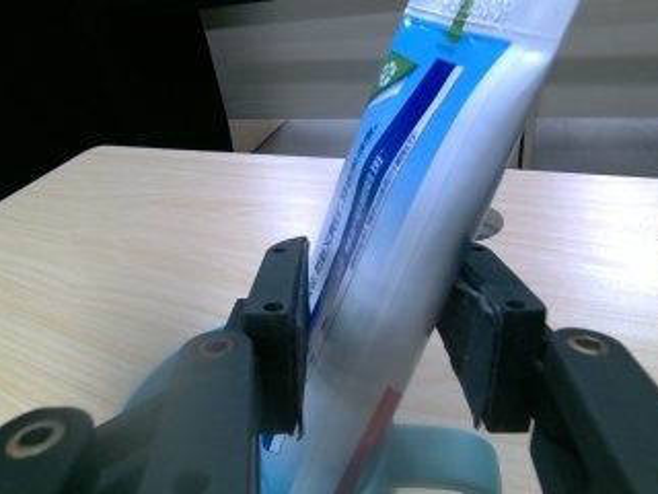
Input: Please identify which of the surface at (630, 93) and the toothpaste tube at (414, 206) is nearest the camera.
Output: toothpaste tube at (414, 206)
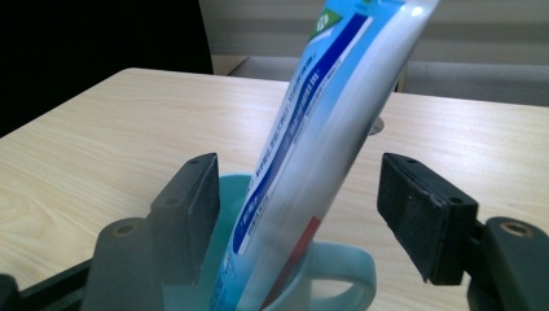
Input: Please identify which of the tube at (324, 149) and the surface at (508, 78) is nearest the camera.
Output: tube at (324, 149)
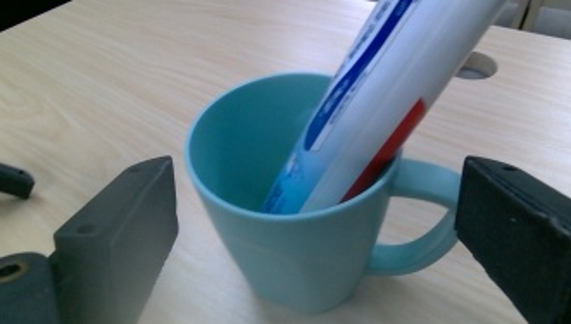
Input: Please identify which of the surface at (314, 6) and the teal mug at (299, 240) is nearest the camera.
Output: teal mug at (299, 240)
